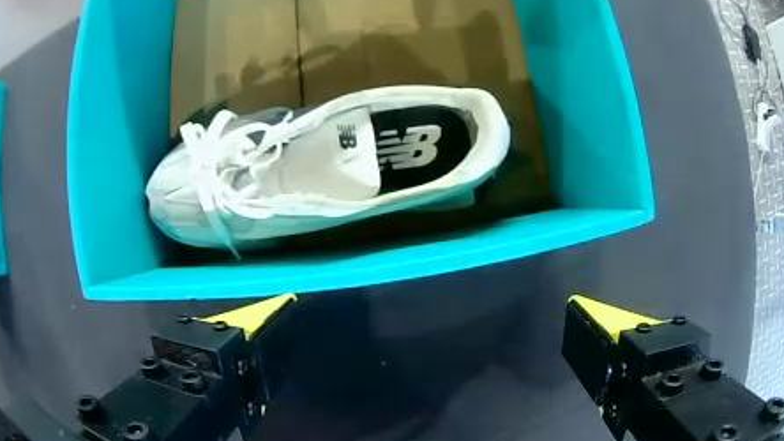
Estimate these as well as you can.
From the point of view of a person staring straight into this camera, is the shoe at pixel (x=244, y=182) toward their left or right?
right

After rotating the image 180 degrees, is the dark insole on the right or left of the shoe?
left

